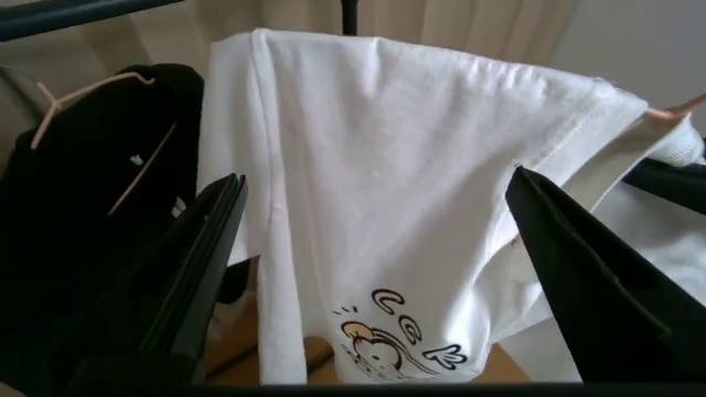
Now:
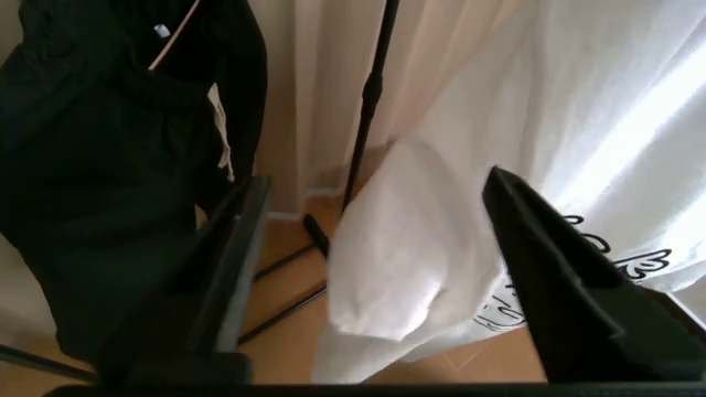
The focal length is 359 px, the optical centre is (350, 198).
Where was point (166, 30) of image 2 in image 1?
[139, 159]
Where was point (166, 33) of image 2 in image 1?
[139, 162]
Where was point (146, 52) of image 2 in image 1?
[121, 182]
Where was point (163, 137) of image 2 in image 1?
[124, 258]
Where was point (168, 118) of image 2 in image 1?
[126, 244]
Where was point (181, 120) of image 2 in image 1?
[140, 242]
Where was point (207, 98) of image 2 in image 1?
[170, 216]
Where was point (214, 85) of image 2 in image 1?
[177, 203]
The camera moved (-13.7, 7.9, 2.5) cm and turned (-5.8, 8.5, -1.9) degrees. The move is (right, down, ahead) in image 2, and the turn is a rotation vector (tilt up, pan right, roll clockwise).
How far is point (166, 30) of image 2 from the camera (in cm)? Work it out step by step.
In image 1: (139, 159)
Lens distortion: small
Without the rotation = (139, 159) rotated by (5.8, -8.5, 1.9) degrees = (57, 106)
Parallax in x = 57 − 166 = -109 px
Pixels from centre = 57 − 350 = -293 px
Depth = (focal length × move right − pixels from centre × move ahead) / parallax = (359 × (-13.7) − (-293) × 2.5) / (-109) = (-4918.3 − (-732.5)) / (-109) = -4185.8 / (-109) = 38.4 cm
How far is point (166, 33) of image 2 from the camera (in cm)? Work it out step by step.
In image 1: (139, 162)
Lens distortion: small
Without the rotation = (139, 162) rotated by (5.8, -8.5, 1.9) degrees = (57, 110)
Parallax in x = 57 − 166 = -109 px
Pixels from centre = 57 − 350 = -293 px
Depth = (focal length × move right − pixels from centre × move ahead) / parallax = (359 × (-13.7) − (-293) × 2.5) / (-109) = (-4918.3 − (-732.5)) / (-109) = -4185.8 / (-109) = 38.4 cm
